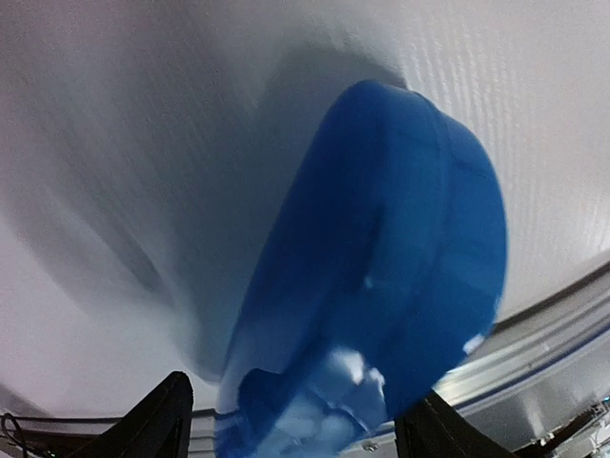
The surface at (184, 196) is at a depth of 3.7 in.
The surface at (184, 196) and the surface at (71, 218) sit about 1.8 in from each other.
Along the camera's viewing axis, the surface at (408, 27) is 2.8 in out.
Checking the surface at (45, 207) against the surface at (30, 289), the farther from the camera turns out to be the surface at (30, 289).
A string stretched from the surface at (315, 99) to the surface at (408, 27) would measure 1.3 in.
